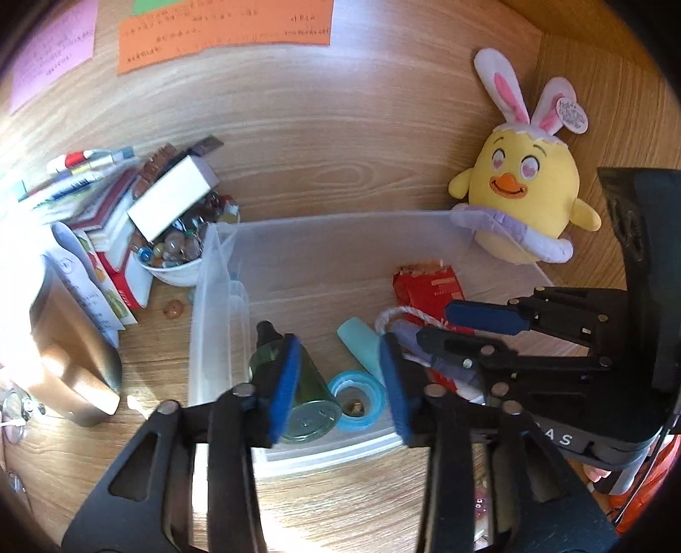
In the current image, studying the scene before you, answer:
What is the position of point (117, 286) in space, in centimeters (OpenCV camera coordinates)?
(-18.8, 0.9, 16.1)

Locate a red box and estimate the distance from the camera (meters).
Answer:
(430,289), 0.215 meters

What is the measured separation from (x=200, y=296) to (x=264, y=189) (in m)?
0.175

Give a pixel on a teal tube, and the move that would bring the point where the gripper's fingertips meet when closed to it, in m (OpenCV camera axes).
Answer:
[362, 345], offset (0.016, 0.016, 0.055)

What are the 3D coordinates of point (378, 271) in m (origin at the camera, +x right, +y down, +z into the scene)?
(0.036, -0.004, 0.246)

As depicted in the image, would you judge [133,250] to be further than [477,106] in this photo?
No

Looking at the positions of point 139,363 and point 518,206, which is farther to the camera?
point 518,206

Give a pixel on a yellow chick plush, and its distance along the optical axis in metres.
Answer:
(523, 204), 0.225 metres

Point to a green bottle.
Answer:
(297, 395)

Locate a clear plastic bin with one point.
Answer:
(212, 297)

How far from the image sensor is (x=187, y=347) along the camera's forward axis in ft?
0.604

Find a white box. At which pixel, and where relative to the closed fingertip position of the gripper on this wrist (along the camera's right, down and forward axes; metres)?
(170, 199), offset (-0.134, -0.094, 0.037)

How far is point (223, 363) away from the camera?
14.1 centimetres

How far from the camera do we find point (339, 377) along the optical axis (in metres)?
0.160

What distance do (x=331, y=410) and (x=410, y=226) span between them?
162 mm

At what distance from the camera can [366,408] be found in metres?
0.153

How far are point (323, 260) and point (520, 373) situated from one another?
0.171m

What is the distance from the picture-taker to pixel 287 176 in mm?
267

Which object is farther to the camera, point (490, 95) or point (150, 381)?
point (490, 95)

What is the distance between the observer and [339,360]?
19.1 centimetres

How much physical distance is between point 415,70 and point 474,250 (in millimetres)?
213

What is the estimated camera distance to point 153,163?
149mm

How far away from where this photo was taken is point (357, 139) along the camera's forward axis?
0.262 m
